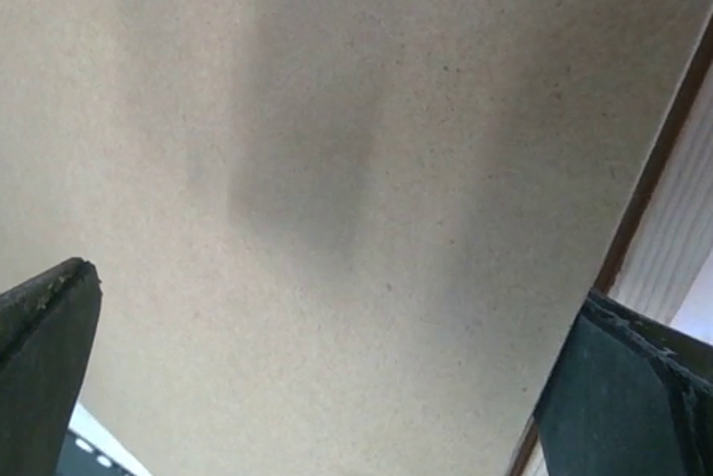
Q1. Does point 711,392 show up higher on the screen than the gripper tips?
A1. no

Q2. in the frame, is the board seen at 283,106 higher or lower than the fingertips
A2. higher

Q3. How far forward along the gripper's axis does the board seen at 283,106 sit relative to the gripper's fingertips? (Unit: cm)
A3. 4.2 cm

